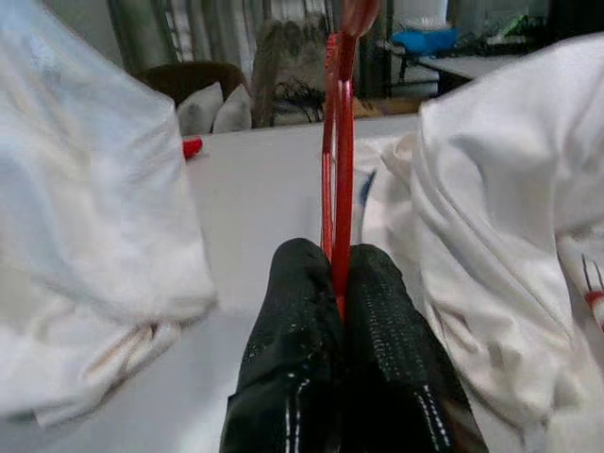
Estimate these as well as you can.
So how far away from us is the point at column 421, row 269 in this picture in cm? 22.8 cm.
how far away is the point at column 117, row 329 from the camera in this shot
(in cm) 22.3 cm.
Distance between the point at column 363, row 184 and the point at column 117, row 329 please
(in cm) 30.2 cm.
